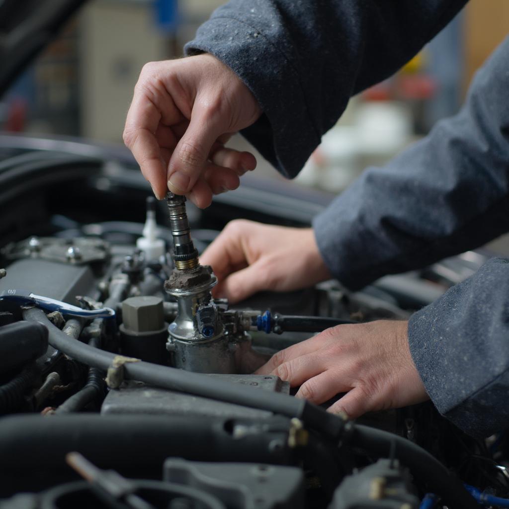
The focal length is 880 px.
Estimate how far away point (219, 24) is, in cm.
77.2
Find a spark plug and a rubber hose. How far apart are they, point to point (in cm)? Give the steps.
Spark plug: at (181, 233), depth ≈ 70.5 cm
Rubber hose: at (193, 381), depth ≈ 59.5 cm
Difference in the image plane ≈ 10.4 cm
Depth difference = 70.5 - 59.5 = 11.0 cm
Distance = √(difference in the image plane² + depth difference²) = √(10.4² + 11.0²) = 15.1 cm
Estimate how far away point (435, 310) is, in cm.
68.2
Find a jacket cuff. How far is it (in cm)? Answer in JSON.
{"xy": [267, 87], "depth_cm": 76.0}
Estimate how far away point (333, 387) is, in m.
0.67
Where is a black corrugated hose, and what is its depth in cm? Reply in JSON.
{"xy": [86, 390], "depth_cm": 62.5}
